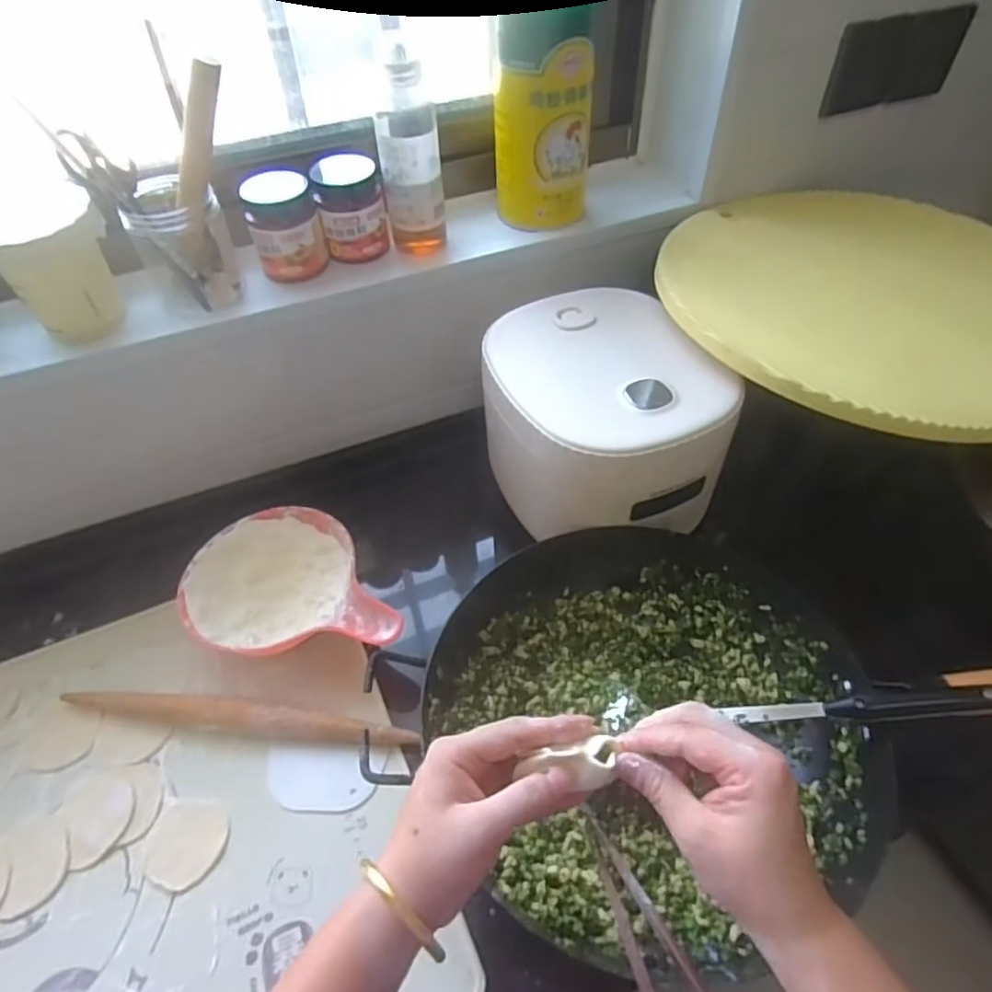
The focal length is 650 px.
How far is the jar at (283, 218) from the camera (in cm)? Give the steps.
Edges: (267, 170), (302, 281)
Physical size ≈ 11.9 cm
Apparent size = sqrt((302 - 267)^2 + (281 - 170)^2) = 116 px
Depth = focal length * physical size / apparent size = 650 * 11.9 / 116 = 66.7 cm
